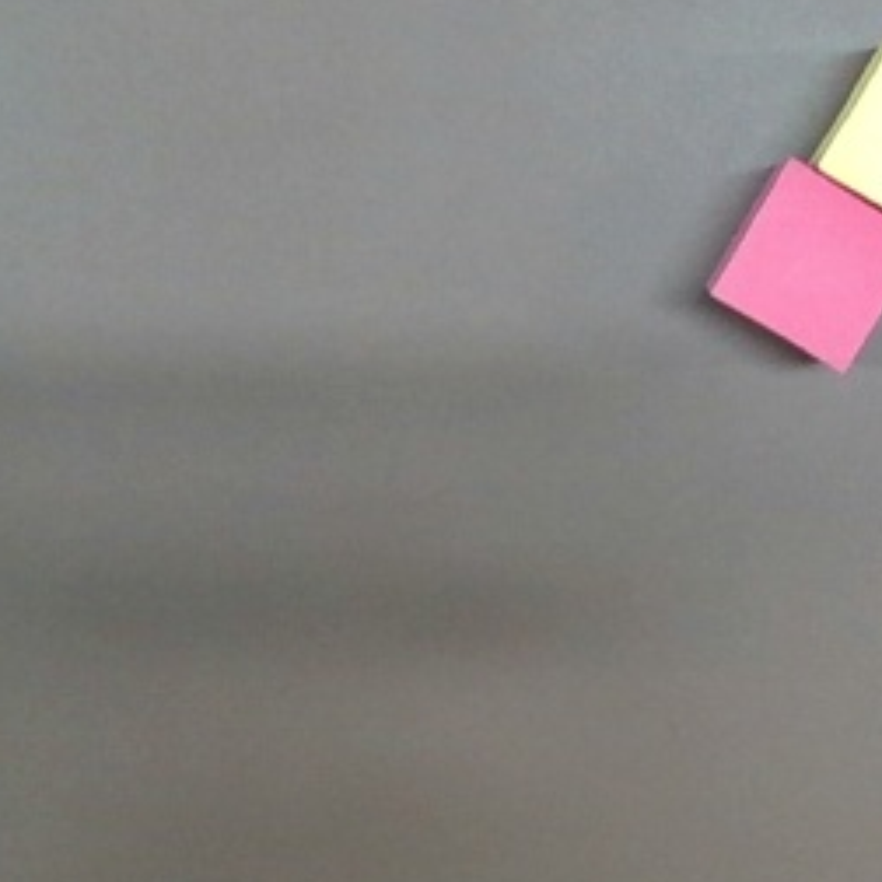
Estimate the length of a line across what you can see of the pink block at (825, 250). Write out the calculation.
Physical size ≈ 5.7 cm
Edges: (776, 331), (856, 199)
Apparent size = √((856 − 776)² + (331 − 199)²) = 154 px
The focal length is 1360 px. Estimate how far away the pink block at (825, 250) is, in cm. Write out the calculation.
Depth = focal length × physical size ÷ apparent size = 1360 × 5.7 ÷ 154 = 50.3 cm
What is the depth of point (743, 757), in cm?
60.8
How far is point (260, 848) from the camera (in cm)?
63.2
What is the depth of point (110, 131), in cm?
57.5
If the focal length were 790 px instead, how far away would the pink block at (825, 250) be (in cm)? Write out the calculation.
Depth = focal length × physical size ÷ apparent size = 790 × 5.7 ÷ 154 = 29.2 cm
